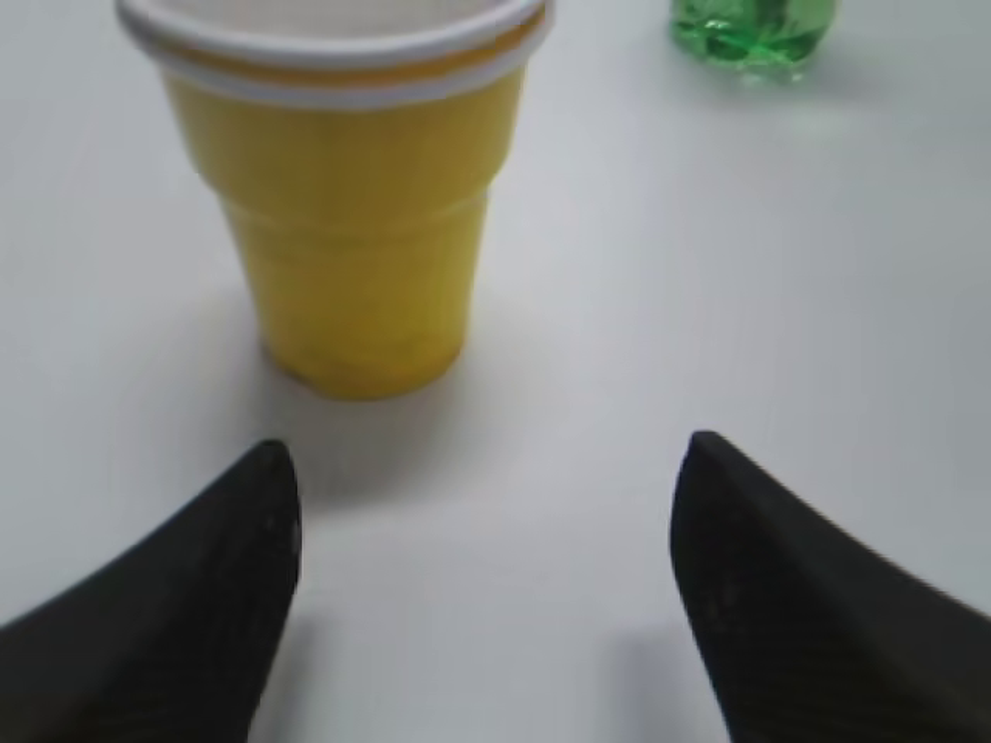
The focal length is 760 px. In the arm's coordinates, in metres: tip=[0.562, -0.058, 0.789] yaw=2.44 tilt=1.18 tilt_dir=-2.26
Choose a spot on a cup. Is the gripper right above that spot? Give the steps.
Cup: at (346, 124)
Where the gripper would land: (495, 584)
Offset right in the picture ~ -0.018 m
Offset up in the picture ~ 0.032 m
Picture right, in the arm's axes = (cos(yaw), sin(yaw)) = (cos(2.44), sin(2.44)) = (-0.764, 0.645)
Picture up, in the arm's axes = (-sin(yaw), cos(yaw)) = (-0.645, -0.764)
Move = offset right * picture right + offset up * picture up = -0.018 * (-0.764, 0.645) + 0.032 * (-0.645, -0.764) = (-0.007, -0.036) m
New position = tip + move = (0.562, -0.058) + (-0.007, -0.036) = (0.555, -0.094) m
Distance to move = sqrt((-0.007)**2 + (-0.036)**2) = 0.037 m
Lined up (within 0.02 m)? 0.037 >= 0.02, so no
